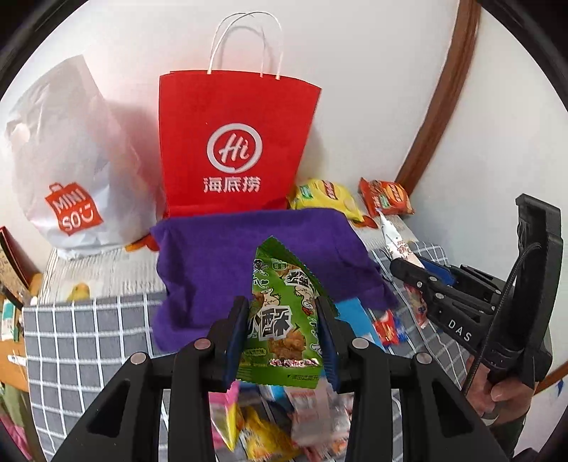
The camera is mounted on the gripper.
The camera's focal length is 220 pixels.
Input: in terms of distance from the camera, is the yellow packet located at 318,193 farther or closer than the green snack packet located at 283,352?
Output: farther
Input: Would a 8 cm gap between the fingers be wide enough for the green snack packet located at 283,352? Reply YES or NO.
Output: YES
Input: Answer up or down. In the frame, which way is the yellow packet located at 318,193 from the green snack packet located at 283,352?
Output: up
